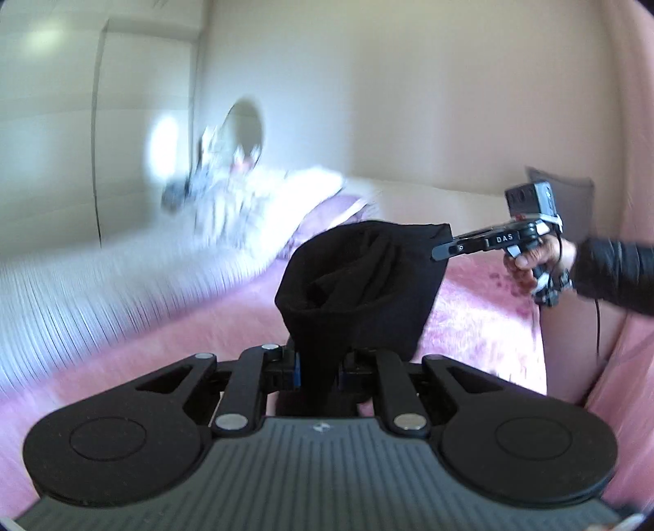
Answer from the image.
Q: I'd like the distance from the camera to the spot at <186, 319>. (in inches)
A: Its depth is about 27 inches.
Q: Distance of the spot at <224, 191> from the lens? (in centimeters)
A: About 123 centimeters from the camera.
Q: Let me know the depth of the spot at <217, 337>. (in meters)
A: Estimated at 0.62 meters.
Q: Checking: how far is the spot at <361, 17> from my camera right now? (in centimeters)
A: The depth is 124 centimeters.
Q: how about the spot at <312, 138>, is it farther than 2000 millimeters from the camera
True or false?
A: false
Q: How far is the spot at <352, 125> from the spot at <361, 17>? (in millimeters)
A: Roughly 657 millimeters.
